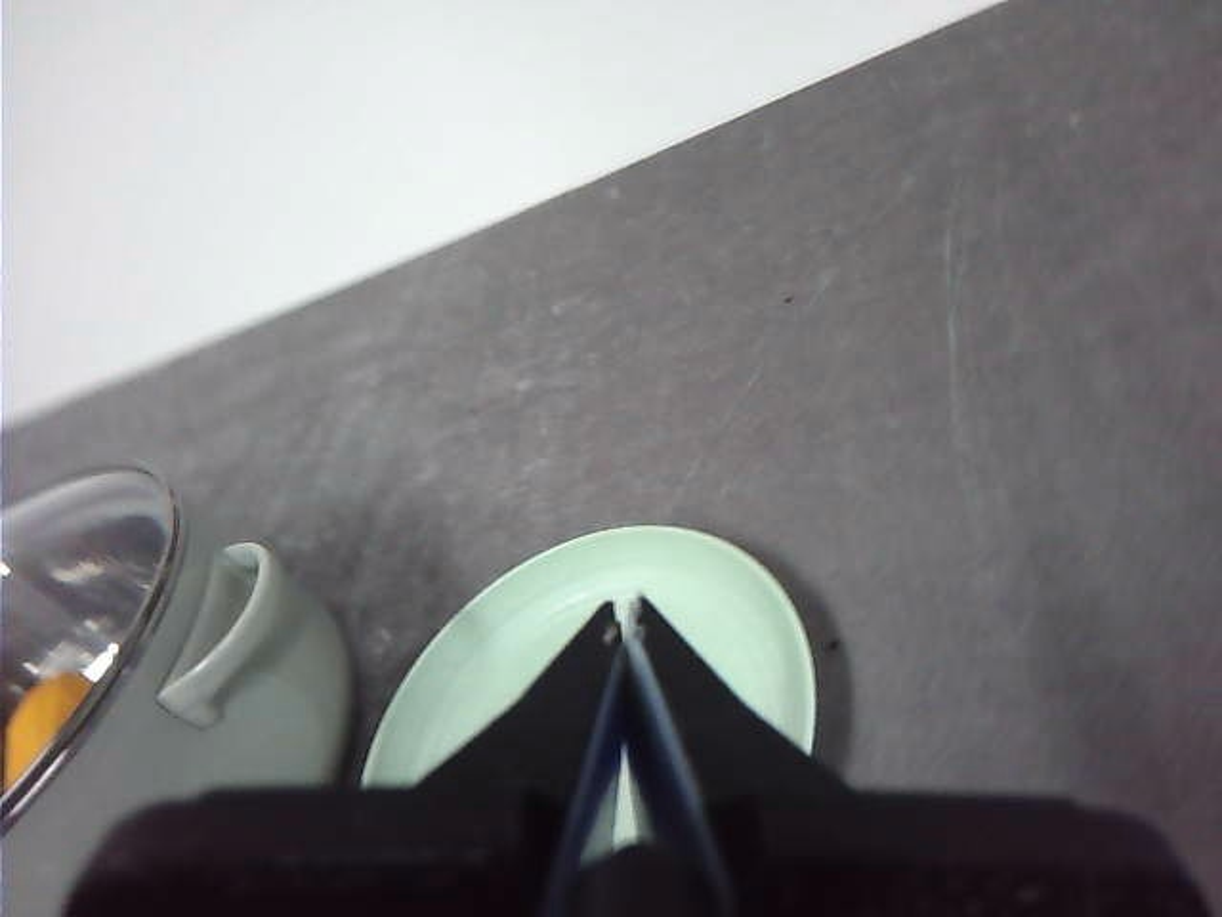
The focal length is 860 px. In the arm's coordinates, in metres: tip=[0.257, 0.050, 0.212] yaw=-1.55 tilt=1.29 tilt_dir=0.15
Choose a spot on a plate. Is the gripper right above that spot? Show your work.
Plate: pixel (736, 612)
Where the gripper would land: below the picture
Offset right in the picture ≈ -0.024 m
Offset up in the picture ≈ 0.158 m
Picture right, in the arm's axes = (cos(yaw), sin(yaw)) = (cos(-1.55), sin(-1.55)) = (0.021, -1.000)
Picture up, in the arm's axes = (-sin(yaw), cos(yaw)) = (1.000, 0.021)
Move = offset right · picture right + offset up · picture up = -0.024 · (0.021, -1.000) + 0.158 · (1.000, 0.021) = (0.157, 0.027) m
Goal = tip + move = (0.257, 0.050) + (0.157, 0.027) = (0.414, 0.077) m
Length of the move = √(0.157² + 0.027²) = 0.159 m
Lined up (within 0.02 m)? 0.159 ≥ 0.02, so no
